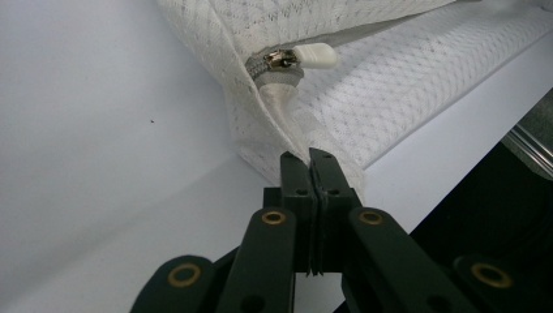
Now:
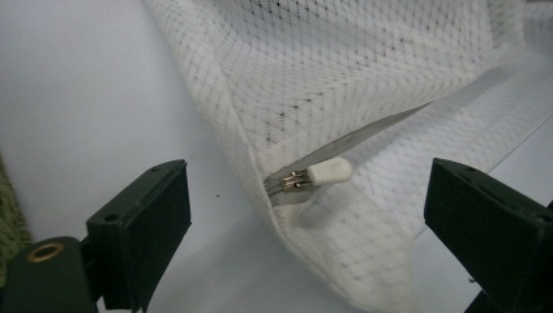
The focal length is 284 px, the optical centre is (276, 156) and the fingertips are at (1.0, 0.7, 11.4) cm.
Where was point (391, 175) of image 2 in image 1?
[345, 108]
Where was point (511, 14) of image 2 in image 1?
out of view
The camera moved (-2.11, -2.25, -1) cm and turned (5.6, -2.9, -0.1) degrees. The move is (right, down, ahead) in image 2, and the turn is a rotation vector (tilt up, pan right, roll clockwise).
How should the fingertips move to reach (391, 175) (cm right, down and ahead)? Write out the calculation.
Same point in image 1: (345, 108)
Lens distortion: small
Corrected for the turn = (345, 108) rotated by (-5.6, 2.9, 0.1) degrees = (360, 136)
Parallax in y = 136 - 175 = -39 px
Pixels from centre = 136 - 156 = -20 px
Depth = (focal length · move down - pixels from centre · move ahead) / parallax = (284 · (-2.25) - (-20) · (-1)) / (-39) = (-639 - 20) / (-39) = -659 / (-39) = 16.9 cm
Right of the camera = (x - centre x) · depth / focal length = (391 - 276) · 16.9 / 284 = 6.8 cm
Down from the camera = (y - centre y) · depth / focal length = (175 - 156) · 16.9 / 284 = 1.1 cm
From the fingertips = (right, down, depth) - fingertips = (6.8, 1.1, 16.9) - (1.0, 0.7, 11.4) = (5.8, 0.4, 5.5) cm
Between the fingers? no
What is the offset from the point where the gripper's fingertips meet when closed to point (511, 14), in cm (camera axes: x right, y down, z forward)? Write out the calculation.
Same point in image 1: out of view, so can't triangulate
Estimated depth ≈ 22.9 cm
Right of the camera ≈ 19.1 cm
Down from the camera ≈ -11.6 cm
From the fingertips = (right, down, depth) - fingertips = (19.1, -11.6, 22.9) - (1.0, 0.7, 11.4) = (18.1, -12.3, 11.5) cm
Between the fingers? no
